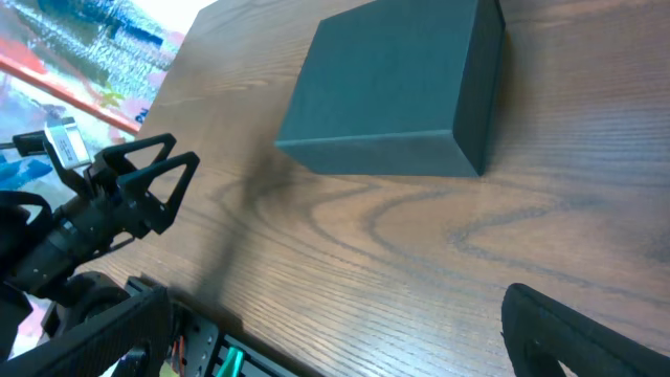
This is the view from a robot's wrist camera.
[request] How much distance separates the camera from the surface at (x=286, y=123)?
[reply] 0.383 meters
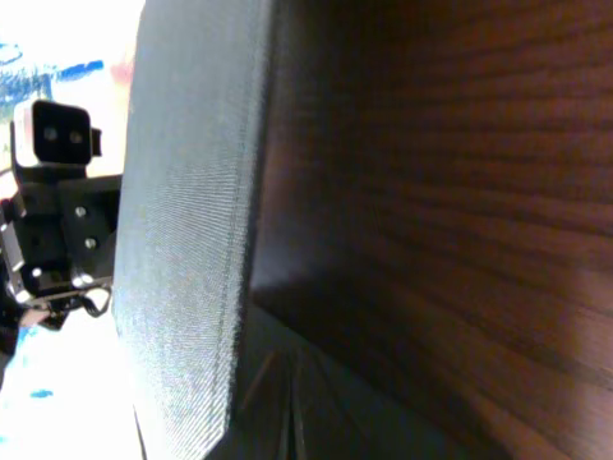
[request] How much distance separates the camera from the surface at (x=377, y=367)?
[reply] 0.156 meters
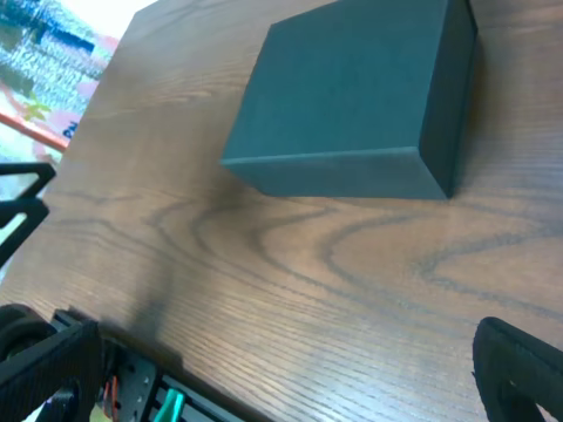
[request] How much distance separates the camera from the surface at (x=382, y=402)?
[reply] 0.287 meters
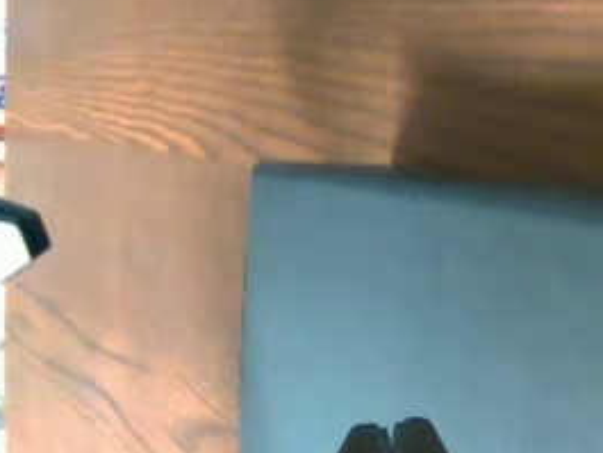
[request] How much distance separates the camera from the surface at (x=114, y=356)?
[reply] 0.685 meters
